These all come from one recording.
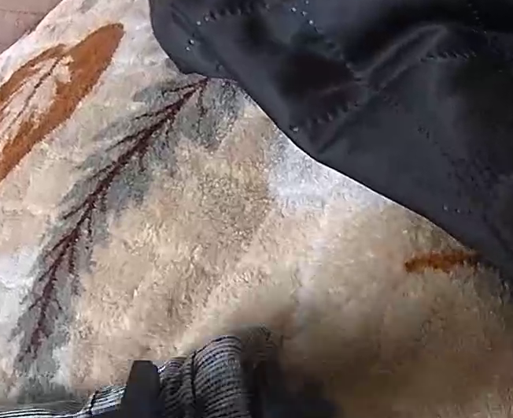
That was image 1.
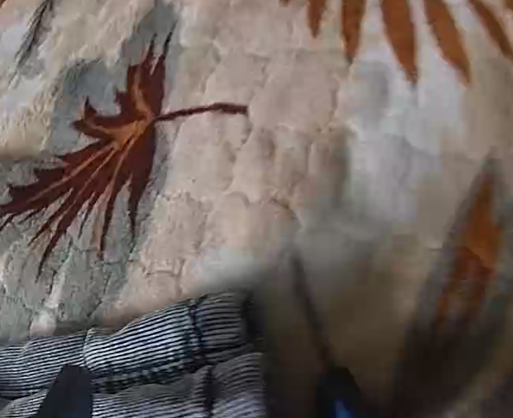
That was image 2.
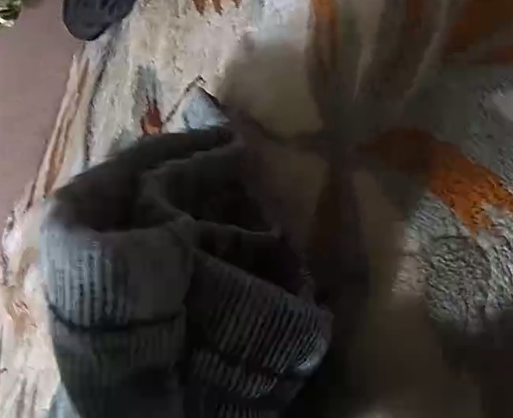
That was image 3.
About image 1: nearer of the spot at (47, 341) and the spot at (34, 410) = spot at (34, 410)
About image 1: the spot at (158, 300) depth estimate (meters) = 0.152
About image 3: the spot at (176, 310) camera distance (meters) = 0.079
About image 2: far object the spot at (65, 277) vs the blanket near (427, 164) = spot at (65, 277)
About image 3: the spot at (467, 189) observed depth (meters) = 0.099
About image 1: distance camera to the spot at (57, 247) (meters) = 0.183
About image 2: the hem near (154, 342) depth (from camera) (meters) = 0.133
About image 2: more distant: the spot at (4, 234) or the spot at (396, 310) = spot at (4, 234)
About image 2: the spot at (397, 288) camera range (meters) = 0.124
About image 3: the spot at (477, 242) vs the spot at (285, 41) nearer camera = spot at (477, 242)
